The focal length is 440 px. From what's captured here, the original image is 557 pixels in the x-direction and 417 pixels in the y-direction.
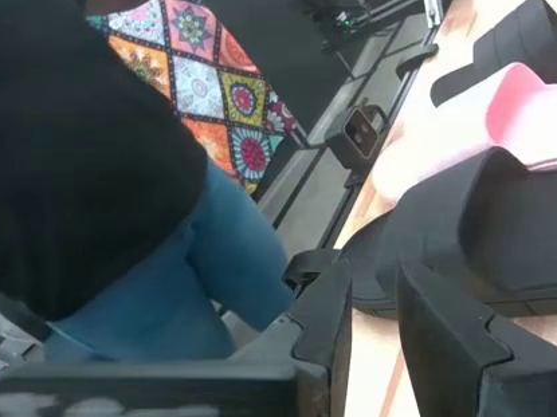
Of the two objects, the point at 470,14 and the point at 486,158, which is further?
the point at 470,14

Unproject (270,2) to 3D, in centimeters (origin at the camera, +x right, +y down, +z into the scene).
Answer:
(-4.9, -138.2, 291.6)

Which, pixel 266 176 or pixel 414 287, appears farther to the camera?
pixel 266 176

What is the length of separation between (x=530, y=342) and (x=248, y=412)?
1.83 inches

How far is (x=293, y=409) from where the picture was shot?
0.037 metres

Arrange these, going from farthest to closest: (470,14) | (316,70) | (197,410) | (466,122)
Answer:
(316,70)
(470,14)
(466,122)
(197,410)

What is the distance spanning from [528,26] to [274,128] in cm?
255.0

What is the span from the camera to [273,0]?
2935mm

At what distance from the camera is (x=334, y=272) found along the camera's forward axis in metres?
0.095

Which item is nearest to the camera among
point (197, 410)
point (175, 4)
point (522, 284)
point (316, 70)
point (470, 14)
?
point (197, 410)

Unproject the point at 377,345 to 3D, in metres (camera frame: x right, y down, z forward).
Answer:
(0.061, 0.083, 0.263)

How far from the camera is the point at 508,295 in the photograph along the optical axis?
0.651ft

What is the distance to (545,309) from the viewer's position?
0.195m

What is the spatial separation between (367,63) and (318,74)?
47.6 centimetres

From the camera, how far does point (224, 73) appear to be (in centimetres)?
258.9

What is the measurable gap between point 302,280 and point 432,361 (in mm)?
274

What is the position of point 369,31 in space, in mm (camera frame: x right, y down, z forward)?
(178, -345, 828)

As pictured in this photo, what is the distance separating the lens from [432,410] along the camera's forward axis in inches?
3.10

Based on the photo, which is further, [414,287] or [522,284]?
[522,284]

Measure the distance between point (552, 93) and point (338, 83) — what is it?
10.529 ft

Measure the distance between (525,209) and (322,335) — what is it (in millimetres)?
205

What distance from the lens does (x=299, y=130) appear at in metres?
2.975

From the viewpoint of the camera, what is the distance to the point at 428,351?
8.0 centimetres
